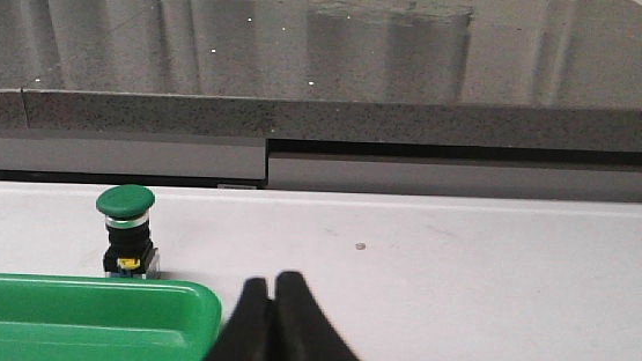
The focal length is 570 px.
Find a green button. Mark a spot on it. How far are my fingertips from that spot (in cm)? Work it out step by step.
Where the fingertips would meet: pixel (283, 318), depth ≈ 11.7 cm
Green button: pixel (124, 201), depth ≈ 38.2 cm
Ahead = object depth - fingertip depth = 38.2 - 11.7 = 26.5 cm
Right of the fingertips ≈ -9.9 cm
Down from the fingertips ≈ -0.6 cm
Straight-line distance = sqrt(ahead^2 + right^2 + down^2) = sqrt(26.5^2 + (-9.9)^2 + (-0.6)^2) = 28.3 cm
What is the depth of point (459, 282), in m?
0.43
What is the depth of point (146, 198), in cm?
38.8
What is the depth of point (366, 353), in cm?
36.4
